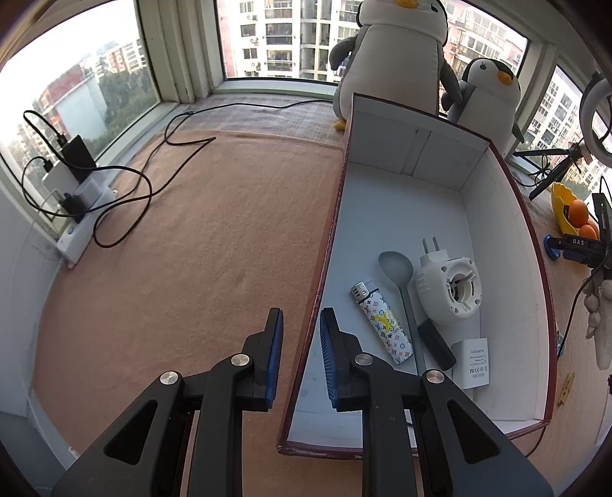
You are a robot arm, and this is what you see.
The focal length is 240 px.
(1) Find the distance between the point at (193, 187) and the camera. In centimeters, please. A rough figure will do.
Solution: 28 cm
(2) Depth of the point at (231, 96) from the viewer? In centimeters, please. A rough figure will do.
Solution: 42 cm
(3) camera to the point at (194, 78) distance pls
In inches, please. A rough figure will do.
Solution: 15 in
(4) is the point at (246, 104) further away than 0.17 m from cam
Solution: Yep
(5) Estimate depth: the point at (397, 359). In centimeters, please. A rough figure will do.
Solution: 18 cm
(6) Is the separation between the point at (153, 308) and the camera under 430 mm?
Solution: Yep
